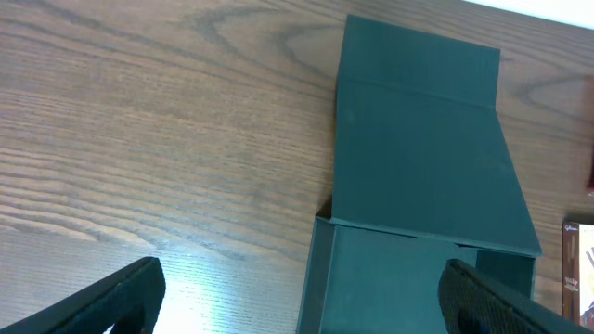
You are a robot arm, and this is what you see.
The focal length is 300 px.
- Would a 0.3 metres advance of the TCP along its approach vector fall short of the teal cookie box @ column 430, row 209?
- No.
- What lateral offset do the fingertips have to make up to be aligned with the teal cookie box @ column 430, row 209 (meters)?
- 0.120 metres right.
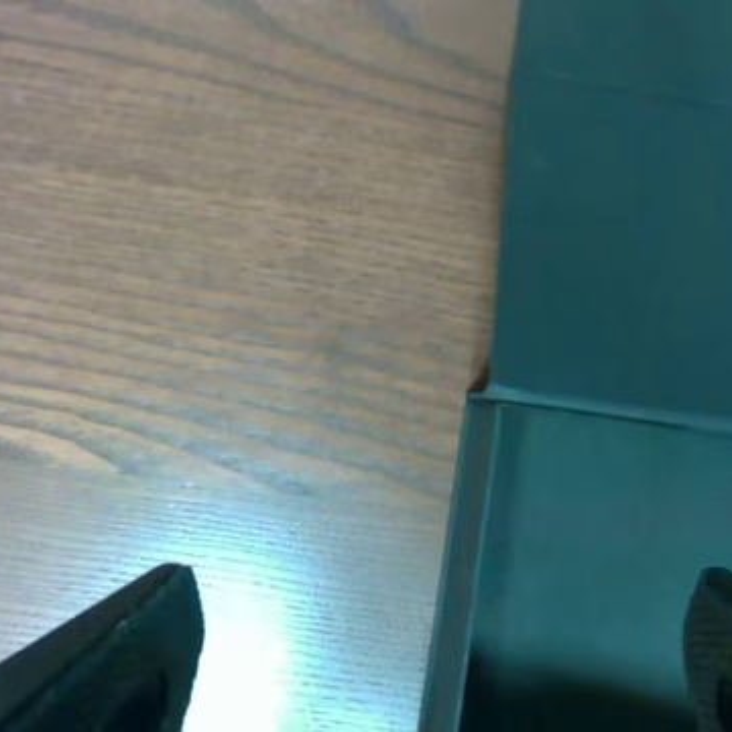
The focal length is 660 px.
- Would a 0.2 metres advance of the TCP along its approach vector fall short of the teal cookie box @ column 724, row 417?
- No.
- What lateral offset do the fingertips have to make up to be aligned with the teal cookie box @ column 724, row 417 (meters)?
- 0.108 metres right.
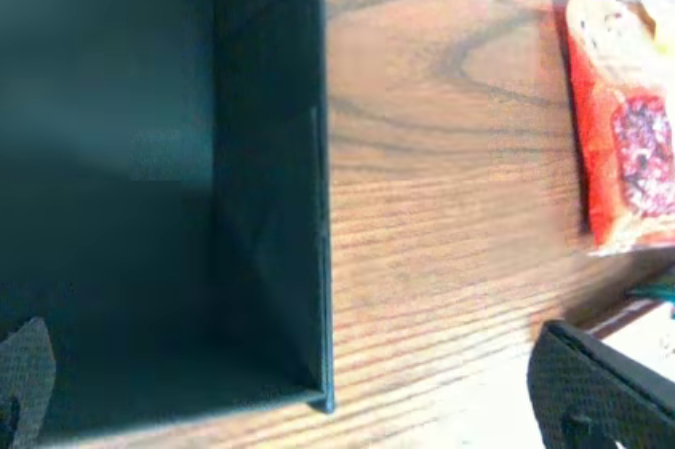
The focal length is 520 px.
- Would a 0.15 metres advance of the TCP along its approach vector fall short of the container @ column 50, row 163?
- No.
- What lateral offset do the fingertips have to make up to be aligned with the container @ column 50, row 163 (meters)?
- 0.082 metres left.
